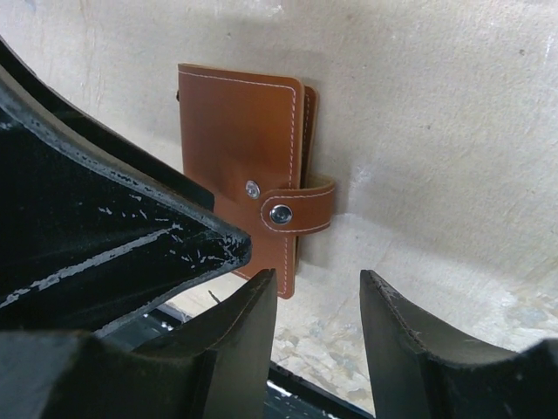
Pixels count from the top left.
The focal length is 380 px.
Please tell me whether point (283, 43) or point (208, 238) is farther from the camera.
point (283, 43)

What's the camera depth reading for point (431, 130)? (in cm) Round it.
15

What's the camera's distance to point (122, 339)? (in cm) Round it.
32

